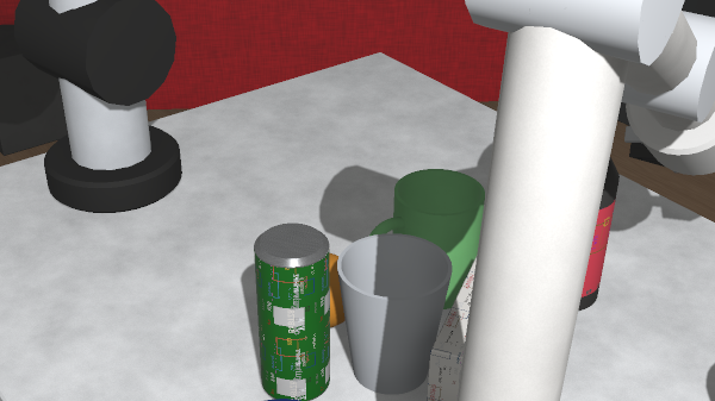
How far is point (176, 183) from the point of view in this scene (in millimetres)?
999

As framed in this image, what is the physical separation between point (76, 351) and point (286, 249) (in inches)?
8.88

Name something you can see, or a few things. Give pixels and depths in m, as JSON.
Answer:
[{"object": "cup", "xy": [392, 324], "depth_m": 0.696}, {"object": "can", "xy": [293, 311], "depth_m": 0.684}]

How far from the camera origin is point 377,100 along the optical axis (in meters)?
1.18

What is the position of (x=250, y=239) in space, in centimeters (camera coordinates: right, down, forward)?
(-10.1, 3.7, 92.4)

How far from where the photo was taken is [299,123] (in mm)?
1131

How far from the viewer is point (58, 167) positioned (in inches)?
38.07

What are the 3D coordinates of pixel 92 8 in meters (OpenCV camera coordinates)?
(-0.234, -0.169, 0.871)

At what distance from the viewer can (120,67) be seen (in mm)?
897

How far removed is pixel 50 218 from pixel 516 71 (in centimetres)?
70.0

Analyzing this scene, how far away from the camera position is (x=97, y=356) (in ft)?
2.56

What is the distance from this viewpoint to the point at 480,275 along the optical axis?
1.303 feet

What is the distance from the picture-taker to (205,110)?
1.16 metres

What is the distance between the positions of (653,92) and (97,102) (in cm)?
56.6
